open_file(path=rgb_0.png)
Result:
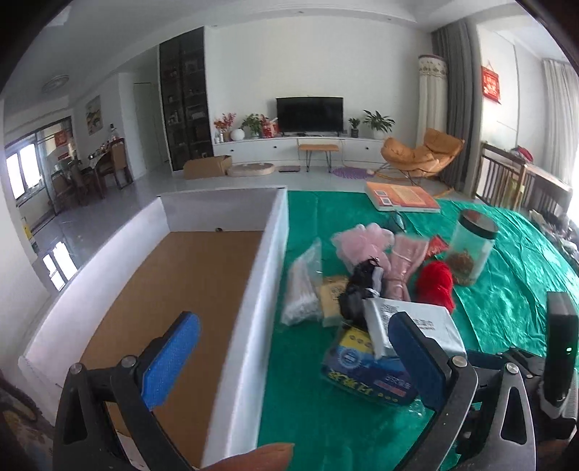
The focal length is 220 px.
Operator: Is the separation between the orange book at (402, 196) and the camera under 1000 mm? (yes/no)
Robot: yes
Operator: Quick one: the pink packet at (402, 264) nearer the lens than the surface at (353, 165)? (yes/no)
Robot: yes
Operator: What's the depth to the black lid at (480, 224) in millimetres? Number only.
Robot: 274
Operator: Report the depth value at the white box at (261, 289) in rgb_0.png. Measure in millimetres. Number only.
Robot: 216
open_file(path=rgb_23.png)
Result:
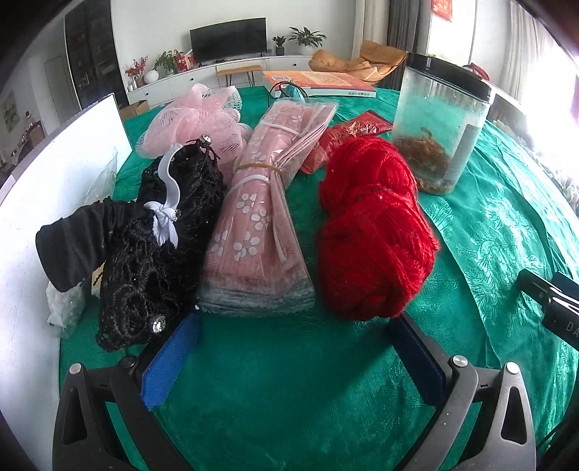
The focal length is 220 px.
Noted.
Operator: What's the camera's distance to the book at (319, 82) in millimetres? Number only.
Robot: 354
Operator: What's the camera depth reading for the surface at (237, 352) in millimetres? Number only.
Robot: 108
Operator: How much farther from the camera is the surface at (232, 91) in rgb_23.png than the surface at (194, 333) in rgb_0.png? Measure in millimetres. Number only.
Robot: 38
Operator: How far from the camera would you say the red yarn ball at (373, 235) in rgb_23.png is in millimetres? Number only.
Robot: 84
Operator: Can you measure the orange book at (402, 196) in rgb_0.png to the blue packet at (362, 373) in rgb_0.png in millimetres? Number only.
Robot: 551
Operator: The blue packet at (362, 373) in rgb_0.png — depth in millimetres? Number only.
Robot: 189
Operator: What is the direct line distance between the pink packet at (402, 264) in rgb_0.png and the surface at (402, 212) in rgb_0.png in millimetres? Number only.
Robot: 307
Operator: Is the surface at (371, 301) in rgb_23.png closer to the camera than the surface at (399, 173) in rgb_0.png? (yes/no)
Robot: yes
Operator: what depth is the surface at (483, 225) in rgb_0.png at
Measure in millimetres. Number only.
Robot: 273
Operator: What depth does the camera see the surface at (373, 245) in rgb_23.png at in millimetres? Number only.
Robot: 84
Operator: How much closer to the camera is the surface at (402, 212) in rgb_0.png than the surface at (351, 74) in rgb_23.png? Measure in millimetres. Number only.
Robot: 762
